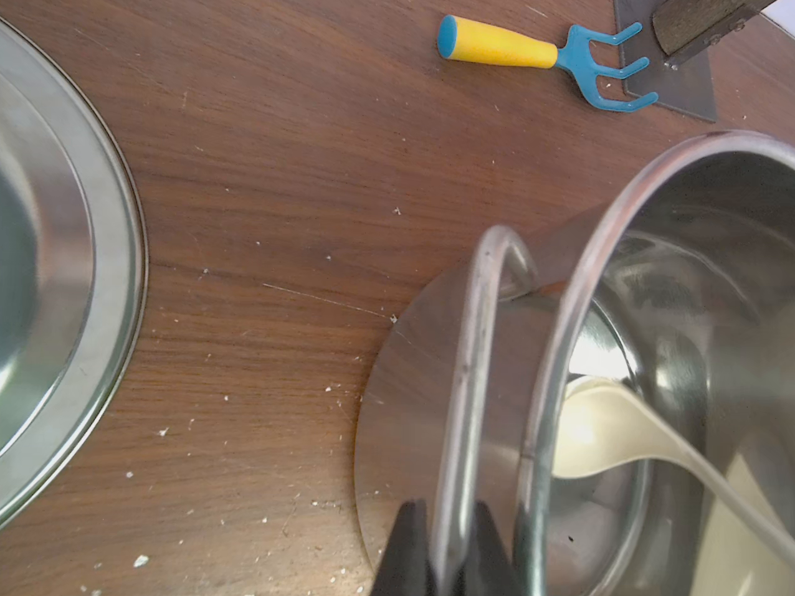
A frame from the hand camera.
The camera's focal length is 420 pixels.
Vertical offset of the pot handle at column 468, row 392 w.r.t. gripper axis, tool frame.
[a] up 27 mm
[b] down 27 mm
a
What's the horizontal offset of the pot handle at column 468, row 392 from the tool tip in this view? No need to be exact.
Right 5 mm
